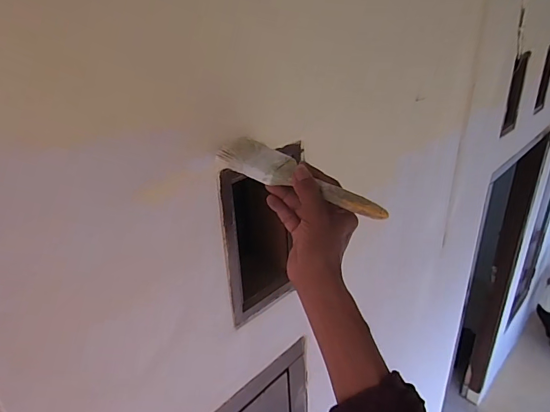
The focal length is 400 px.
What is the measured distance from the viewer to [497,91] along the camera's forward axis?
1.149 meters

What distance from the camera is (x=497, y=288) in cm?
239.7

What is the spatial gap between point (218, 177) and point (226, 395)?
36.0 centimetres

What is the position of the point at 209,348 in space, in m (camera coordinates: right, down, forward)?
(-0.093, 0.203, 0.561)

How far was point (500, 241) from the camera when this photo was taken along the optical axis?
229.8 centimetres

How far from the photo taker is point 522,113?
142.1cm

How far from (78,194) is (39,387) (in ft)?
0.660

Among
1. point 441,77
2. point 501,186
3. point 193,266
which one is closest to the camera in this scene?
point 193,266

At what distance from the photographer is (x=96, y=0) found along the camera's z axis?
0.526 meters

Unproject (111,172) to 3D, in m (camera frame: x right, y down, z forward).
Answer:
(-0.190, -0.039, 0.460)

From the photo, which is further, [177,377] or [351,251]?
[351,251]

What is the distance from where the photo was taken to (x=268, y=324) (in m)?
0.644

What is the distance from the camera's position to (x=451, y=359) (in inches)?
67.12

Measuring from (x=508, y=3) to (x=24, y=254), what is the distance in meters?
1.205

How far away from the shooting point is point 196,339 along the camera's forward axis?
0.541m

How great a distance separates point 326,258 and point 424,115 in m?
0.562

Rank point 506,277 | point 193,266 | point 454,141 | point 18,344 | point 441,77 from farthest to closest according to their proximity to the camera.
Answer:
point 506,277, point 454,141, point 441,77, point 193,266, point 18,344

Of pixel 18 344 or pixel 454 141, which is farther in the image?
pixel 454 141

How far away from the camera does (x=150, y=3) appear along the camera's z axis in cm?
56.4

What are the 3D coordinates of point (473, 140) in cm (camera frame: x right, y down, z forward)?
(62.2, -20.5, 124.0)

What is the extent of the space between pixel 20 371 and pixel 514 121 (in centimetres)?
154.3

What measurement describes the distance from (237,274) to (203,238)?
89mm

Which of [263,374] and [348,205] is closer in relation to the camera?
[348,205]
